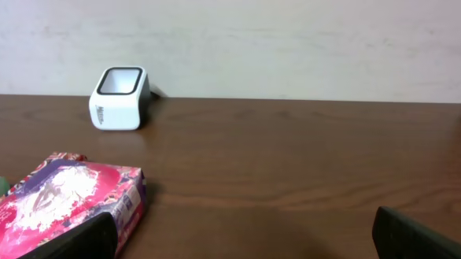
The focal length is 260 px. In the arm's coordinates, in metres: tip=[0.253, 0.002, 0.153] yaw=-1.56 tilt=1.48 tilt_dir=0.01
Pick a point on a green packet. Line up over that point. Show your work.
Green packet: pixel (3, 184)
Going straight down, the gripper lands: below the image
Gap right in the image ≈ -0.276 m
Gap up in the image ≈ 0.164 m
Image right, in the arm's axes = (cos(yaw), sin(yaw)) = (cos(-1.56), sin(-1.56)) = (0.011, -1.000)
Image up, in the arm's axes = (-sin(yaw), cos(yaw)) = (1.000, 0.011)
Move = gap right × image right + gap up × image up = -0.276 × (0.011, -1.000) + 0.164 × (1.000, 0.011) = (0.161, 0.278) m
Target = tip + move = (0.253, 0.002) + (0.161, 0.278) = (0.414, 0.280) m
Length of the move = √(0.161² + 0.278²) = 0.321 m
Lined up to begin with (within 0.02 m)? 0.321 ≥ 0.02, so no
